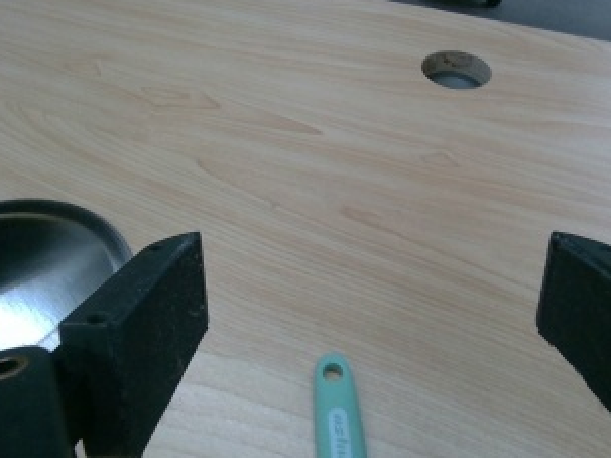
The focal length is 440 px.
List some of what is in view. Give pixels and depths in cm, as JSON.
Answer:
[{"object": "teal handle", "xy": [339, 414], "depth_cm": 15.9}]

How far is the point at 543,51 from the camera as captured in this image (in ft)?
1.04

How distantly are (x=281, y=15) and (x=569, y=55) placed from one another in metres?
0.23

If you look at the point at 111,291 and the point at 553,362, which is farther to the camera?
the point at 553,362

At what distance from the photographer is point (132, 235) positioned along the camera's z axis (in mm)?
228

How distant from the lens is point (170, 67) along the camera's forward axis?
0.32 m

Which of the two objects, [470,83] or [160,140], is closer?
[160,140]

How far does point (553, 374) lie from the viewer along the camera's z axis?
0.559 ft

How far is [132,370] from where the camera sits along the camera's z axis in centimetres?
6.9

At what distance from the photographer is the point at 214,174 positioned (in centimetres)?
25.2

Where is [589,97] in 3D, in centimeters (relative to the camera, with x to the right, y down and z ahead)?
(19.2, -8.9, 28.1)

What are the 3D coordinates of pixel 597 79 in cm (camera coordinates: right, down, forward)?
(20.7, -10.6, 29.3)

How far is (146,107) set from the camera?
293 millimetres

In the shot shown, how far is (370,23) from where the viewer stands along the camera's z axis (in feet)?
1.16

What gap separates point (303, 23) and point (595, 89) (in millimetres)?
224

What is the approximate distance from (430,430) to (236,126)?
20.3cm

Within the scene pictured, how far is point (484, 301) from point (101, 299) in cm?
16.7

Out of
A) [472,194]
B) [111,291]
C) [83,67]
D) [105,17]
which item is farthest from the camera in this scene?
[105,17]
